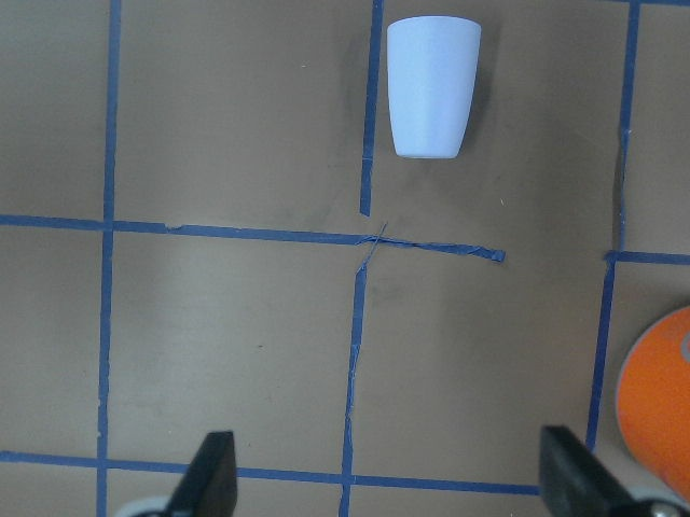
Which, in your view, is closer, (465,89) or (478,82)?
(465,89)

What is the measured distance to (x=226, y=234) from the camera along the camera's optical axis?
1.559 feet

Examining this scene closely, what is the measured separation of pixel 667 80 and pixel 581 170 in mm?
115

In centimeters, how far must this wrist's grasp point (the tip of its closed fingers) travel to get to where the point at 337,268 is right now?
32.3

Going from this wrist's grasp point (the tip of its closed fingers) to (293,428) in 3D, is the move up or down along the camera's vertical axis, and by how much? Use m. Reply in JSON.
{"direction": "down", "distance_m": 0.111}

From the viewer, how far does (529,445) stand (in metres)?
0.49

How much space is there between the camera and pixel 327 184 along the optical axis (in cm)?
47.2

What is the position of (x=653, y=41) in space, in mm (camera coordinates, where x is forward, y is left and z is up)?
(459, -280, 199)

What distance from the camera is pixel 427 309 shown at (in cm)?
48.1

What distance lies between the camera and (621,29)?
0.46 meters

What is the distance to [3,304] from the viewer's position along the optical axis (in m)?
0.48

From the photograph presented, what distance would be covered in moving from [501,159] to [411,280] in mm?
142

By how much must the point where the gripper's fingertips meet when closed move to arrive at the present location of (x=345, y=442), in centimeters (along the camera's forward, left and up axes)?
(33.2, 1.7, -12.5)

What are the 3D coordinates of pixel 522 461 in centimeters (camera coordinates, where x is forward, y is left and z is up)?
(49.3, -16.9, -20.5)

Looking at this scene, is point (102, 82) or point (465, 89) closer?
point (465, 89)

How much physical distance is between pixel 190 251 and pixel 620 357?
42.8 centimetres

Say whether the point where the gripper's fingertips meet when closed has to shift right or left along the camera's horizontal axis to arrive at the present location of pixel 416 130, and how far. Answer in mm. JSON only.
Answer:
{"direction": "right", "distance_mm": 43}

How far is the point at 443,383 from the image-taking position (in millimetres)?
487

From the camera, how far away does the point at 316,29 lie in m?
0.46

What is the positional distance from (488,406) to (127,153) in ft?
1.39

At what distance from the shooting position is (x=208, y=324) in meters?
0.48

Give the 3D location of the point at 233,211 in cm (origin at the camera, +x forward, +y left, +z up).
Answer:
(47.3, 11.2, 4.1)

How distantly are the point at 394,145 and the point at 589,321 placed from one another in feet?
0.83

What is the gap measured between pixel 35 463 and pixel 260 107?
41.9 cm

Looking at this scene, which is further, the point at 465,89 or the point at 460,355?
the point at 460,355
